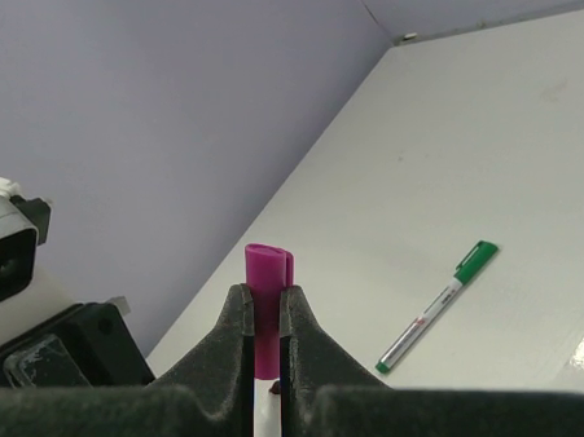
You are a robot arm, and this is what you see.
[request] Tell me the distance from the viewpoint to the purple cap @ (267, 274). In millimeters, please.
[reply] 138 millimeters.
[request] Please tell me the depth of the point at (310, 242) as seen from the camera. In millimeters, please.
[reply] 636 millimeters.
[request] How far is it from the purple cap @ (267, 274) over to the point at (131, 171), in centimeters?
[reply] 64.5 centimeters.
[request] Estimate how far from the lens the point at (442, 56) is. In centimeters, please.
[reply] 70.9 centimeters.
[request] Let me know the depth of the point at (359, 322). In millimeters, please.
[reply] 482 millimeters.
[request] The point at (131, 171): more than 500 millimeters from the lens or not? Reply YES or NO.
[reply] YES.
